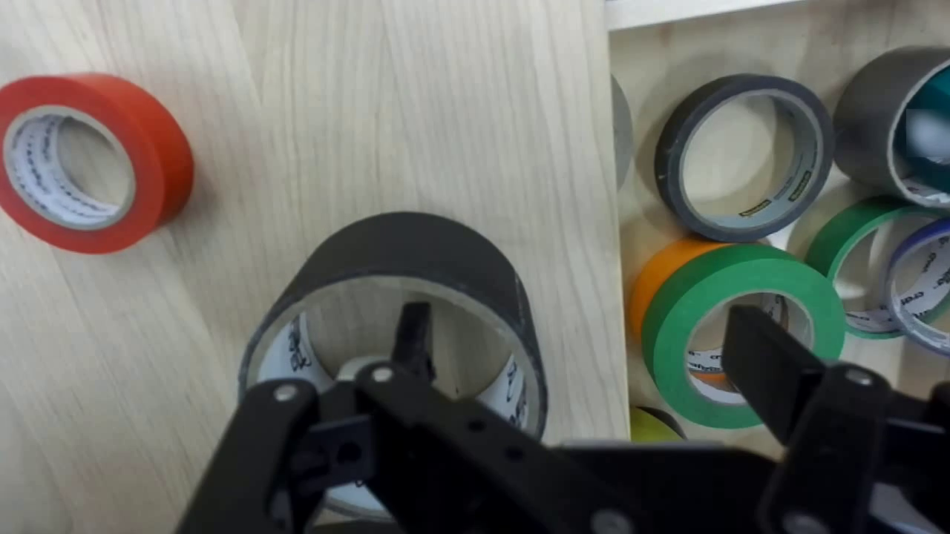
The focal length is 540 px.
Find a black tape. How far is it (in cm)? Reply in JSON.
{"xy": [776, 210], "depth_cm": 32.8}
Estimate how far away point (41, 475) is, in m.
0.223
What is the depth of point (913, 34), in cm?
30.8
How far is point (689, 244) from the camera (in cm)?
34.2
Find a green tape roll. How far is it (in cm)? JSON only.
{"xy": [740, 269], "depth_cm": 30.7}
